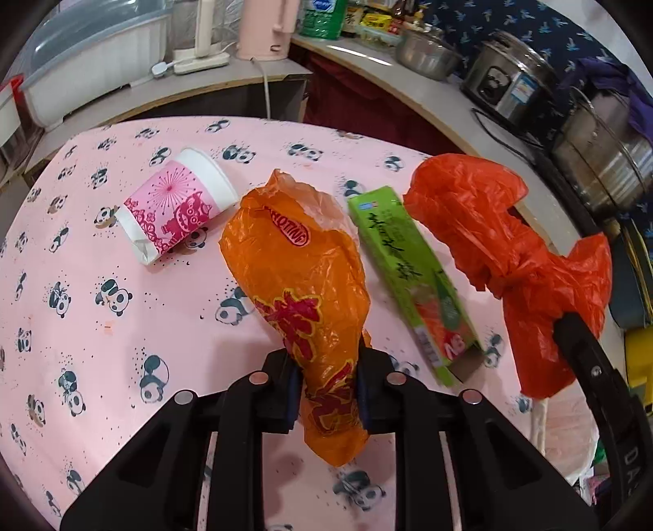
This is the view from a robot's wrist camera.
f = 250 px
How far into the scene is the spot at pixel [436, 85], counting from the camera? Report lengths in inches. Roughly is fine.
18
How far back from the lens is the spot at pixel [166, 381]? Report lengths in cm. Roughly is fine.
12
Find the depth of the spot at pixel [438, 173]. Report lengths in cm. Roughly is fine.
12
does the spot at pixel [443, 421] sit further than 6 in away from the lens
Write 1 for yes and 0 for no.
0
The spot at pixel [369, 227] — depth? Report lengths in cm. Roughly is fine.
19
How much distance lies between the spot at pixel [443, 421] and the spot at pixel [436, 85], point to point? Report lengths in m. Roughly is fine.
0.68
